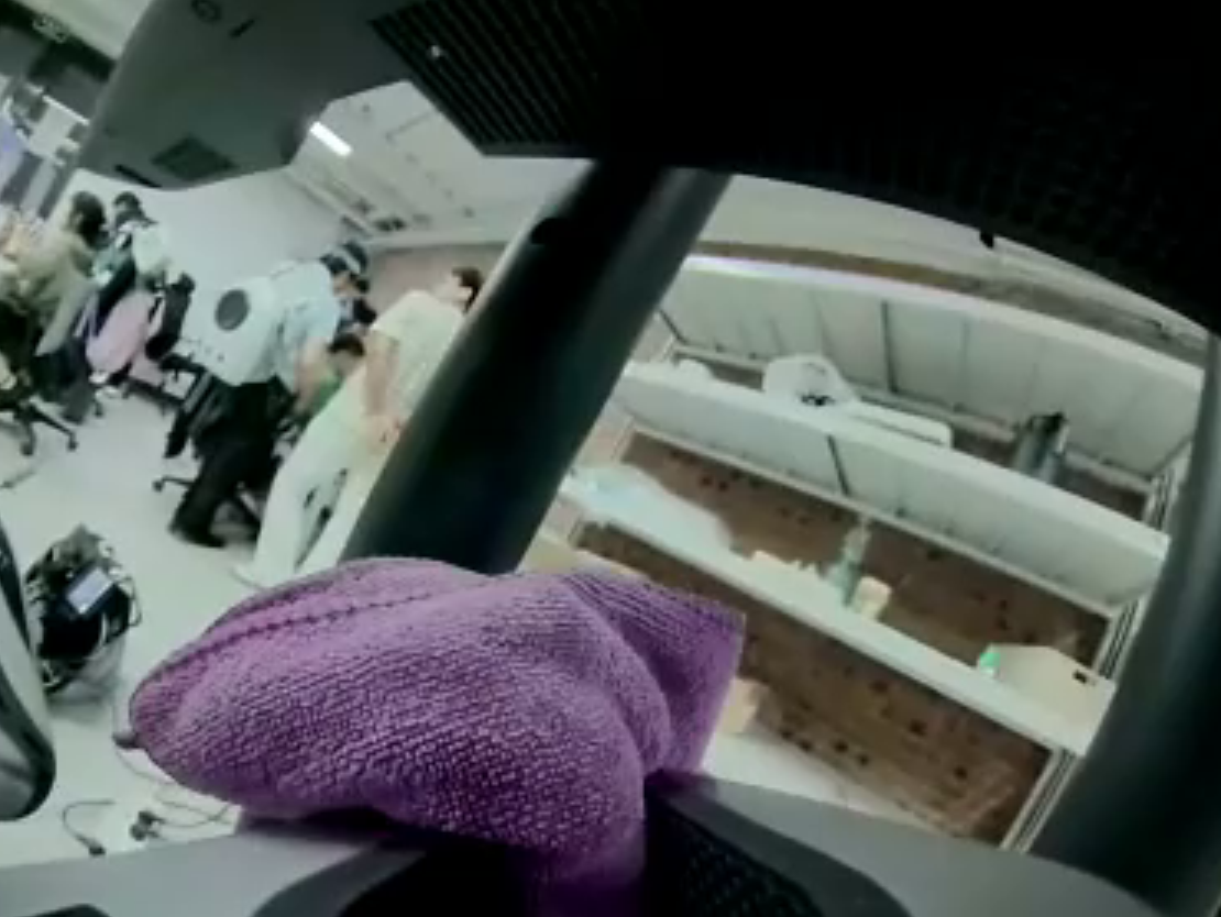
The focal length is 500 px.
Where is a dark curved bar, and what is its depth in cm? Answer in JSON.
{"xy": [513, 407], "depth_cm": 13.1}
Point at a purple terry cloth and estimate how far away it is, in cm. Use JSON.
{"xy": [513, 710], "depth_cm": 7.8}
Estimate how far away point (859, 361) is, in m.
1.586
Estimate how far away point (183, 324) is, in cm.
367.0
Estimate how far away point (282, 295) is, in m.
1.739
